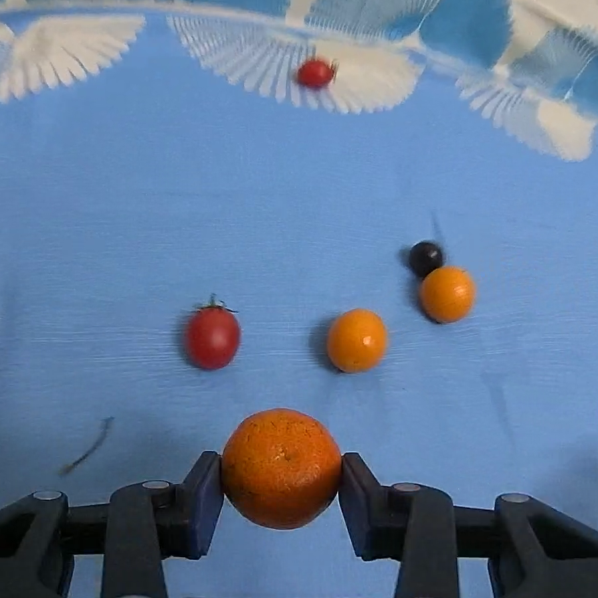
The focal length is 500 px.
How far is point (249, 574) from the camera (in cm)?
22.9
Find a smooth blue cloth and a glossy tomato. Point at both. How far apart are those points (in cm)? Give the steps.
Smooth blue cloth: at (96, 231), depth ≈ 29.8 cm
Glossy tomato: at (211, 337), depth ≈ 26.4 cm
Gap across the image ≈ 10.6 cm
Depth gap = 29.8 - 26.4 = 3.4 cm
Total distance = √(gap across the image² + depth gap²) = √(10.6² + 3.4²) = 11.1 cm
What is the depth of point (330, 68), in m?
0.410
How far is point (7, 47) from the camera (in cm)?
35.3
